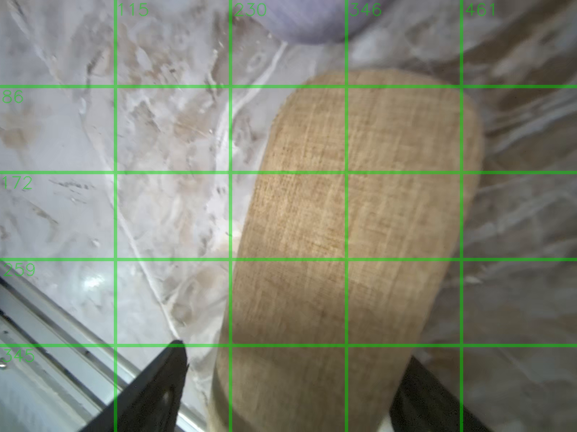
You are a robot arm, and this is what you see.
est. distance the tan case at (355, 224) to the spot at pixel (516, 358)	0.075 metres.
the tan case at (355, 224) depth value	0.066 metres.
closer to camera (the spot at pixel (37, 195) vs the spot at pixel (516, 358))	The spot at pixel (516, 358).
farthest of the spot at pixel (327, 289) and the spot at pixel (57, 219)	The spot at pixel (57, 219).
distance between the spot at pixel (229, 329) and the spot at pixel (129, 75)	0.130 metres.
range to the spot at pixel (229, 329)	0.083 metres.
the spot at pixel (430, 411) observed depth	0.067 metres.
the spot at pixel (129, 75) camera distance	0.125 metres.
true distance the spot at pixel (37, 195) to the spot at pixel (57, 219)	0.025 metres.
